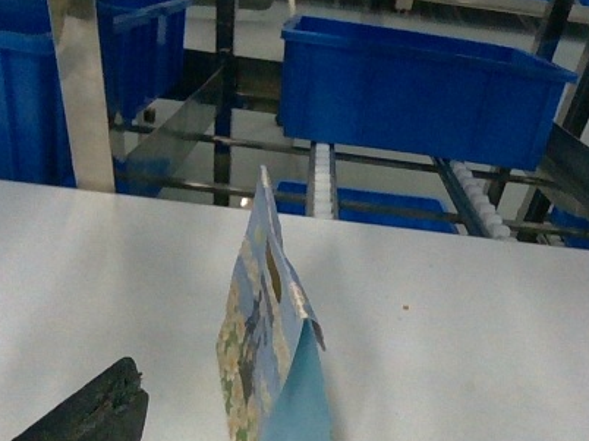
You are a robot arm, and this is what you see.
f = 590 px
[INFO] less depth (the conveyor rollers at 321,178 vs the spot at 427,424): the spot at 427,424
[INFO] d(the table at 485,365, the conveyor rollers at 321,178): 18 inches
[INFO] closer: the spot at 309,72 or the table at 485,365: the table at 485,365
[INFO] the spot at 531,378 z-depth: 17 inches
[INFO] depth at the spot at 44,254: 20 inches
